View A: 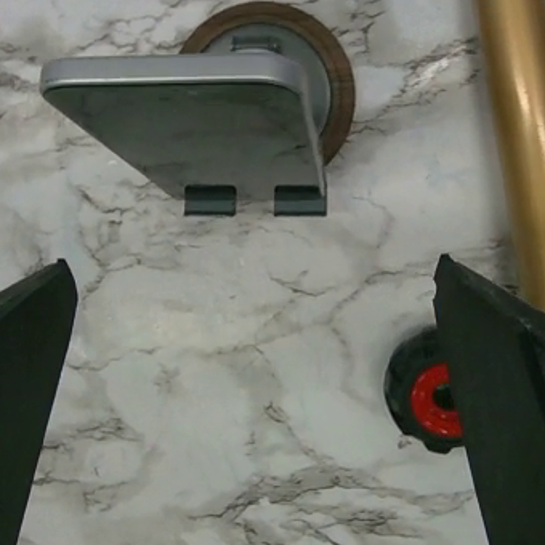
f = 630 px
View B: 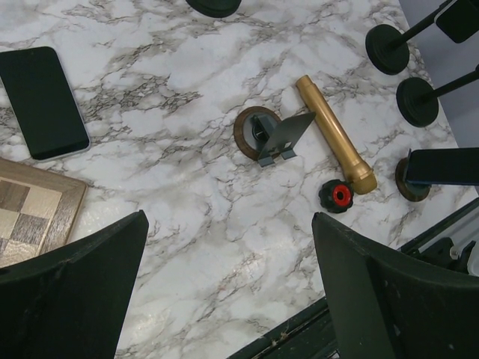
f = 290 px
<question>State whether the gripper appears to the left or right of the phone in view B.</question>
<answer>Right.</answer>
